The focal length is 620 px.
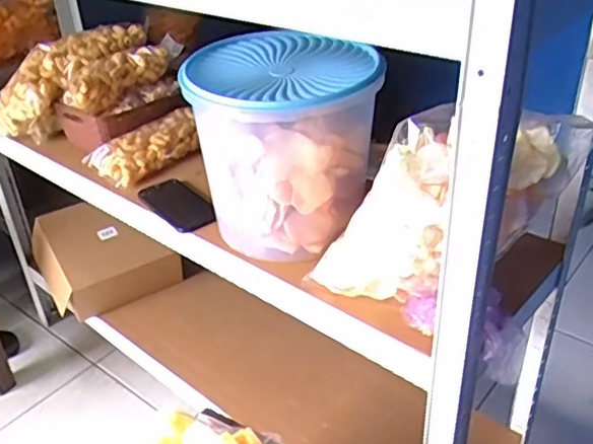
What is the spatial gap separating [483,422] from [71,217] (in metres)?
0.933

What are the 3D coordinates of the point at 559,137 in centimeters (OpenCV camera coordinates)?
(24.6, -8.0, 60.2)

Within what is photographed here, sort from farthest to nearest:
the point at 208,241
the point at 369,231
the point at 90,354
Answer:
1. the point at 90,354
2. the point at 208,241
3. the point at 369,231

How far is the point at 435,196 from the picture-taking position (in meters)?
0.604

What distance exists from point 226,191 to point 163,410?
2.342 feet

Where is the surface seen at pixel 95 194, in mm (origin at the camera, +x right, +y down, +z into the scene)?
(-351, -49, 1072)

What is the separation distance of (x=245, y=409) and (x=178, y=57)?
0.679 meters

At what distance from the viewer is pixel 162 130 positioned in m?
1.137

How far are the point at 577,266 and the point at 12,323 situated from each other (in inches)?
62.63

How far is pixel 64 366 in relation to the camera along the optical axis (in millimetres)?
1523

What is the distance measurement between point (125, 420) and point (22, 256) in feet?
1.619

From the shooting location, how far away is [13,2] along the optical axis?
139.4 cm

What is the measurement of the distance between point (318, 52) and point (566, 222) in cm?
40.5

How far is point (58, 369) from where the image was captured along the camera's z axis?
4.961 ft

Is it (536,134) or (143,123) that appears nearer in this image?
(536,134)

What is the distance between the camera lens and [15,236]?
1.524 metres

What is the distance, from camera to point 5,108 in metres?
1.152

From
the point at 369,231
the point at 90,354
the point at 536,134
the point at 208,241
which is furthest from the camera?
the point at 90,354

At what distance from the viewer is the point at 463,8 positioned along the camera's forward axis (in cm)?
48.9

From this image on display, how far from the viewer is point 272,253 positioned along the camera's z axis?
86.1 centimetres

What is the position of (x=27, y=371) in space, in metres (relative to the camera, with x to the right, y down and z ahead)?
(-0.659, 0.368, 1.495)

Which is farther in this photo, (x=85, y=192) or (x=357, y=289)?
(x=85, y=192)

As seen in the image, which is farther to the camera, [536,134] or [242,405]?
[242,405]
